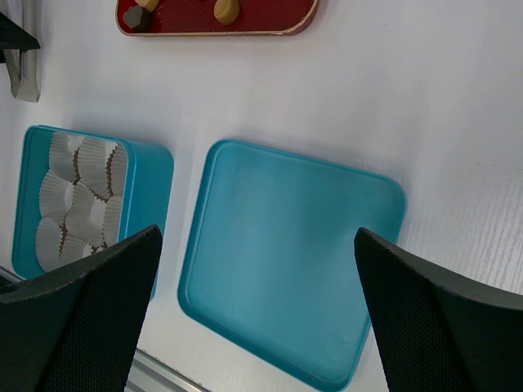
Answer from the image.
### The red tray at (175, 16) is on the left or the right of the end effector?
Left

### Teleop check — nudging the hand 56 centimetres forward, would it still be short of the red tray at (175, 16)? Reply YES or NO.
NO

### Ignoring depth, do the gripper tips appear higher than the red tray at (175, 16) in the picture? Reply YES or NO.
NO

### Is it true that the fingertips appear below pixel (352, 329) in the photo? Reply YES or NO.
NO

